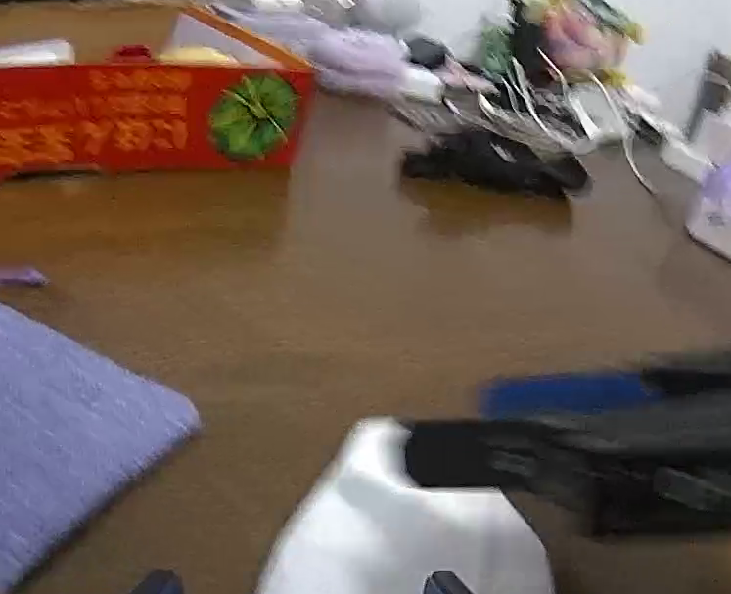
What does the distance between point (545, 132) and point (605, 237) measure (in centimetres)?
27.0

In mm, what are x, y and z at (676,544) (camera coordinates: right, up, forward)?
(120, -89, 247)

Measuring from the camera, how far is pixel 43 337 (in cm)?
24.6

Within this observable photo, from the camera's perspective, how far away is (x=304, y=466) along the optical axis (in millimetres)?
233

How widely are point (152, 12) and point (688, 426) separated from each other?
1.871 ft

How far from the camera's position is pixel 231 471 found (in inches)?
8.77

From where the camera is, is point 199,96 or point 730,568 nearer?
point 730,568

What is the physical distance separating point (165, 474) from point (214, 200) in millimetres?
216

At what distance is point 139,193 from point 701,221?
47.0 cm

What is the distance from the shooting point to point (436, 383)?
0.295m

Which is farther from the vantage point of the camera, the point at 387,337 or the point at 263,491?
the point at 387,337

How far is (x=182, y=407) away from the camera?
235mm

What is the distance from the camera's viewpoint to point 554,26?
92.6 centimetres

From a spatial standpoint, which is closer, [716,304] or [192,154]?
[192,154]

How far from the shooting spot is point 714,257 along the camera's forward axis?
583mm

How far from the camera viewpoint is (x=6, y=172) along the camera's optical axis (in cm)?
35.6

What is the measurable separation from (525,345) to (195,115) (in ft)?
0.742

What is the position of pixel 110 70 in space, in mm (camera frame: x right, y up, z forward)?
(-133, 125, 361)

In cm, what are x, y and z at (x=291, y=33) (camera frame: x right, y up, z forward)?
(-6.7, 25.7, 67.1)

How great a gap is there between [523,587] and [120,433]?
0.130 m

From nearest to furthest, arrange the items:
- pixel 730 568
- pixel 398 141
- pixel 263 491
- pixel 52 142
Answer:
pixel 263 491 → pixel 730 568 → pixel 52 142 → pixel 398 141

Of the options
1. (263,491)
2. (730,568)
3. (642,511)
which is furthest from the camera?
(730,568)

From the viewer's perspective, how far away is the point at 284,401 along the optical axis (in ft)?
0.851
